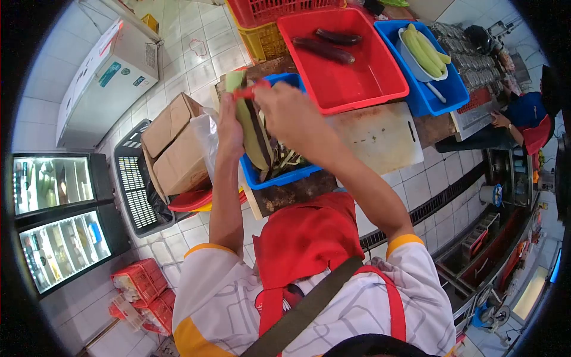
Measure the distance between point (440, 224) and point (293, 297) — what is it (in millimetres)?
2060

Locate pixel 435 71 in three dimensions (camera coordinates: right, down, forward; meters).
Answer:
(0.518, -0.387, 0.417)

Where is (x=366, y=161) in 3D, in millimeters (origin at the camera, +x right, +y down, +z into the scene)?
(243, -57, 557)

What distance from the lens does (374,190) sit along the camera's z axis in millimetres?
261

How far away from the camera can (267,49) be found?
2.041 feet

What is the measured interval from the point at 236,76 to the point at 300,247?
308mm

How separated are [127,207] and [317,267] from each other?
130.7 cm

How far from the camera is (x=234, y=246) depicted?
0.375 metres

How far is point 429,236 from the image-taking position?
1.460 metres

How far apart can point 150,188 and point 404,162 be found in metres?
1.453

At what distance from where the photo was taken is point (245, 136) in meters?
0.320

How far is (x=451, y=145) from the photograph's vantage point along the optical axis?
1330mm

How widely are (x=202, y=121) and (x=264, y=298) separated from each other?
0.479 m

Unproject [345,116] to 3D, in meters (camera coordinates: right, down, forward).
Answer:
(0.175, -0.200, 0.544)

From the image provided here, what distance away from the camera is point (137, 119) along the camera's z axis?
1545mm

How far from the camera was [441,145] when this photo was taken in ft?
4.497

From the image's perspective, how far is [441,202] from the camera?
4.769ft
